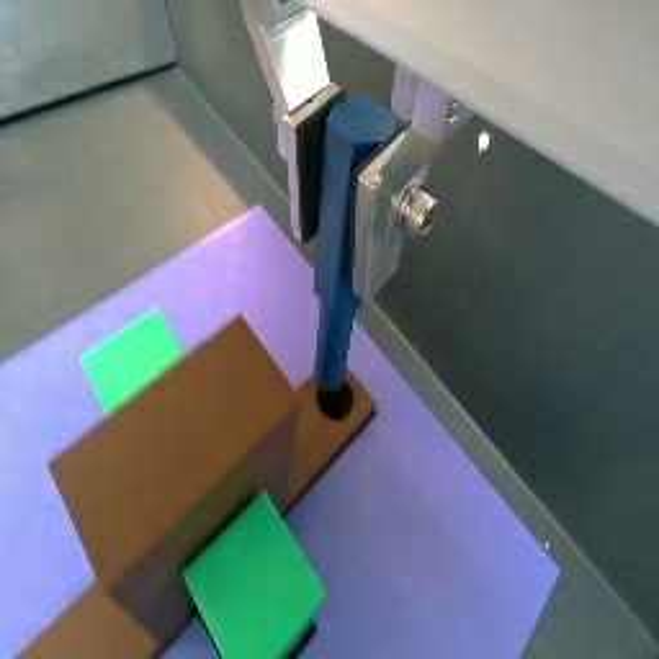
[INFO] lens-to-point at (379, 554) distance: 17.8 cm
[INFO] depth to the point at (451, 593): 17.5 cm
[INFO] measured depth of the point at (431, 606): 17.1 cm
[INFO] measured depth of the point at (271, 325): 22.6 cm
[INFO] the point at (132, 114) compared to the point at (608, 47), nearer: the point at (608, 47)
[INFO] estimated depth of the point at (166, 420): 10.8 cm
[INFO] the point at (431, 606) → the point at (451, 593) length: 1.1 cm
